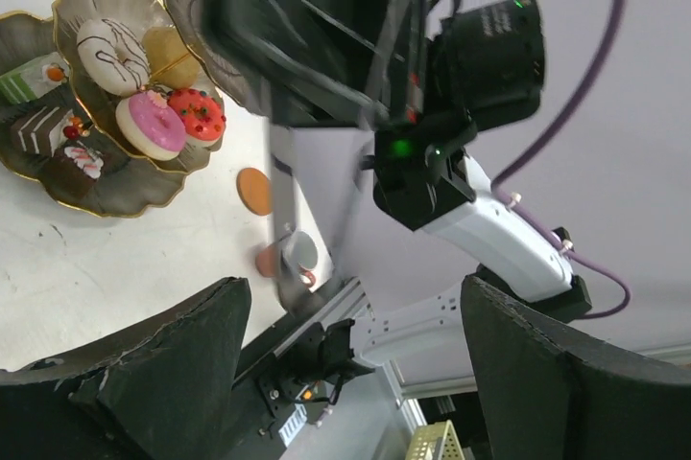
Suppose the pink doughnut at (152, 126) gets flicked horizontally so it leaves the picture as soon as possible. Does it go left or right?
left
Scanning the photo from top to bottom, which of the pink doughnut at (152, 126) or the white doughnut at (109, 47) would you reach first?
the white doughnut
If a printed copy of the photo were rotated by 180 degrees once, where would the pink doughnut at (152, 126) be, left or right?
right
